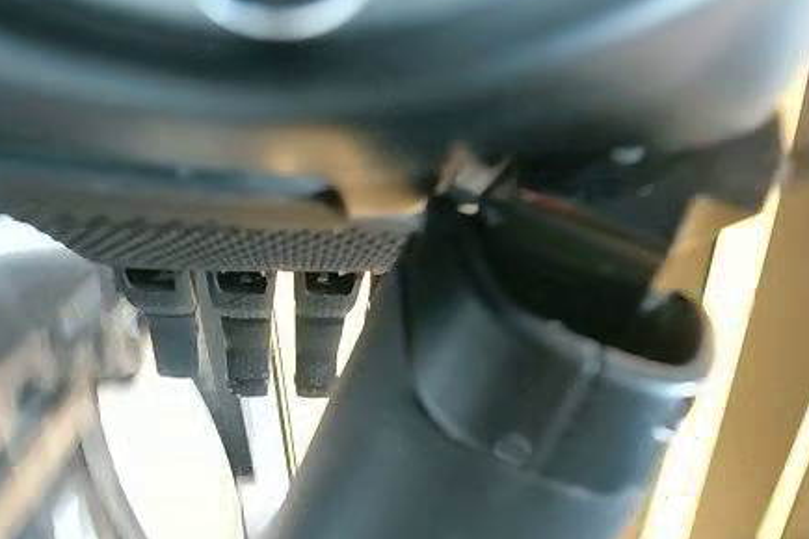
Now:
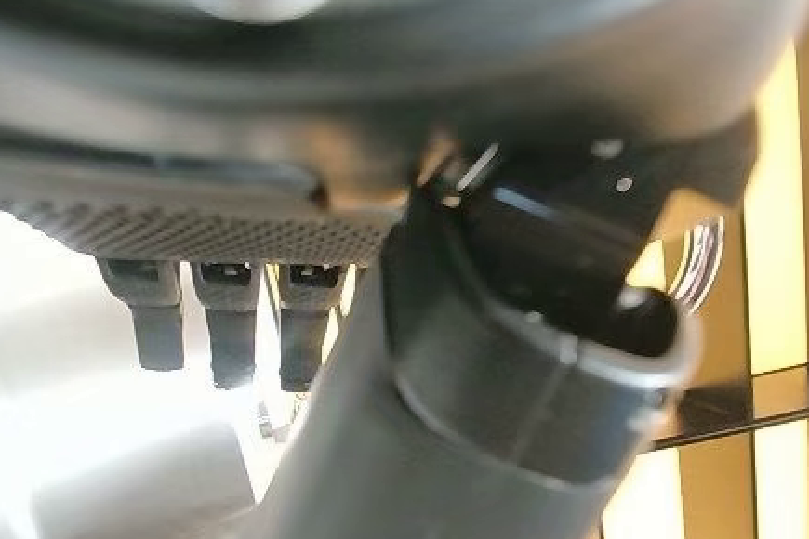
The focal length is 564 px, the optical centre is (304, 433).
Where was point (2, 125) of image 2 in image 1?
on the gripper
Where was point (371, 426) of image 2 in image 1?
moved
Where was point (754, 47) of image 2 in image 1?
on the gripper
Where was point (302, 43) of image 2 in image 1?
on the gripper
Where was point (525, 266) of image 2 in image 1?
on the gripper
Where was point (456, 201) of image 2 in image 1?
on the gripper
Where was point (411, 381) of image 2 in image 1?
moved
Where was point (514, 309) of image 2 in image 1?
on the gripper
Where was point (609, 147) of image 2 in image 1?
on the gripper
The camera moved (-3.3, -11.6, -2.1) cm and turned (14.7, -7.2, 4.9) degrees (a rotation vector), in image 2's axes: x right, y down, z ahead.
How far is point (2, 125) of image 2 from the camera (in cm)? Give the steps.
In image 1: it moves with the camera, so can't triangulate
Depth ~ 5.2 cm
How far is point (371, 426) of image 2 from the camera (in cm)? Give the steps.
In image 1: it moved, so can't triangulate
Depth ~ 5.9 cm
